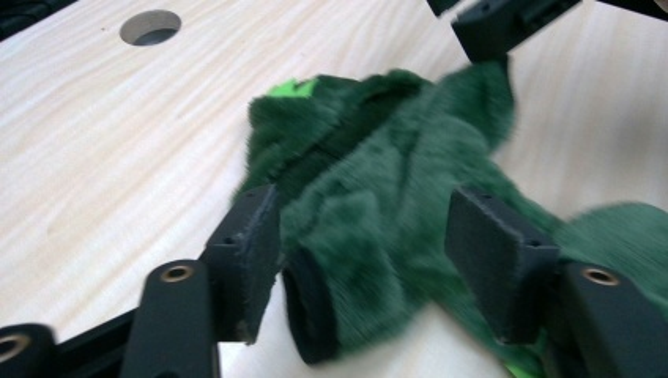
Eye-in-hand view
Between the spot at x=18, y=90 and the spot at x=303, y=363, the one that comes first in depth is the spot at x=303, y=363.
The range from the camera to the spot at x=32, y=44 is 275 mm.
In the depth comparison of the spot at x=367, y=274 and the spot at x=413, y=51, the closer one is the spot at x=367, y=274.
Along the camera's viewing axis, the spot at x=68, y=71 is 259 mm out.
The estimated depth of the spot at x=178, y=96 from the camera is 245 mm.
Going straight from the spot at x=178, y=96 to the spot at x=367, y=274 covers 191 mm.
